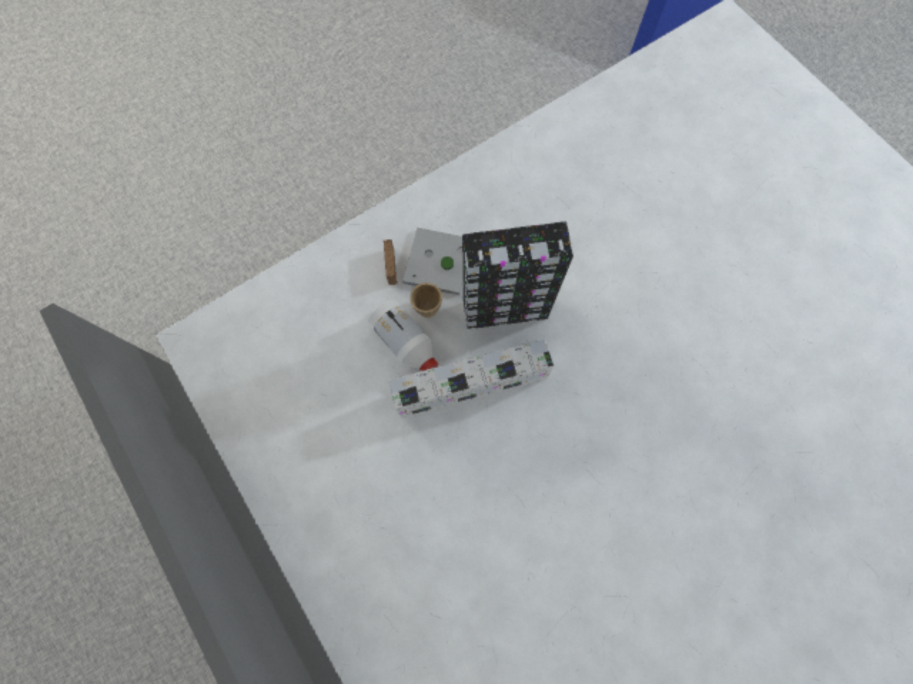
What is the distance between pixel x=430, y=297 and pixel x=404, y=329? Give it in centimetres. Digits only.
9.6
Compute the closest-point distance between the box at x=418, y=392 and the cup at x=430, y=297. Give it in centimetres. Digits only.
10.0
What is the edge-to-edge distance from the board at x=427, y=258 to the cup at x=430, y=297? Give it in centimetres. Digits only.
1.4
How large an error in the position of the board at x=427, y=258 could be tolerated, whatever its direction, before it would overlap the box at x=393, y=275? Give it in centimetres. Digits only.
1.0
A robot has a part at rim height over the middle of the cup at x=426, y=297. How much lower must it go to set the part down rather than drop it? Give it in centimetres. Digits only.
4.8
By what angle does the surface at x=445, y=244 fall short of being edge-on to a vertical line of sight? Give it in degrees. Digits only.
90
